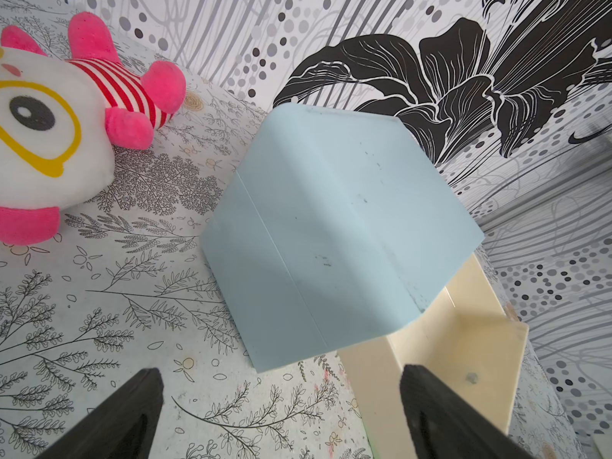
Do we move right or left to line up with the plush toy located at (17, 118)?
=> Left.
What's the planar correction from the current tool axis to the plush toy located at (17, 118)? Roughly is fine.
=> 6 inches to the left; 3 inches up.
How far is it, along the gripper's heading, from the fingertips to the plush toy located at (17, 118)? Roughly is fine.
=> Roughly 4 inches.
